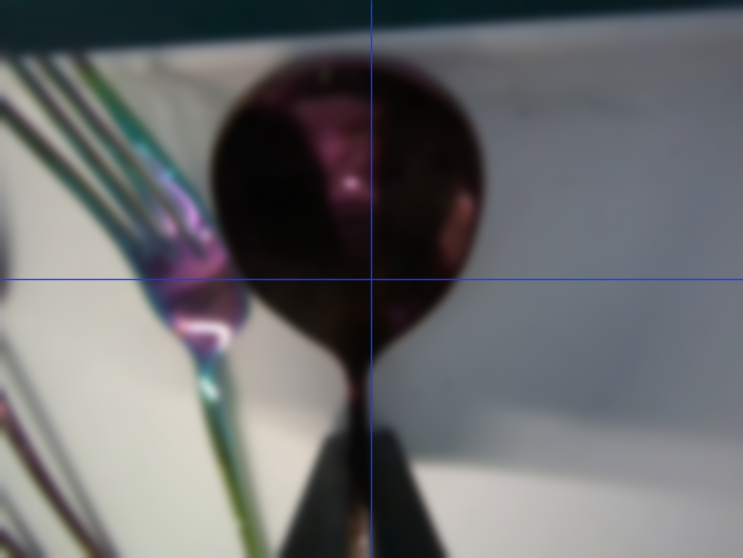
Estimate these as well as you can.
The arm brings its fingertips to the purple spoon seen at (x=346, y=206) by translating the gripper 0.6 cm left, 6.5 cm up and 0.1 cm back.
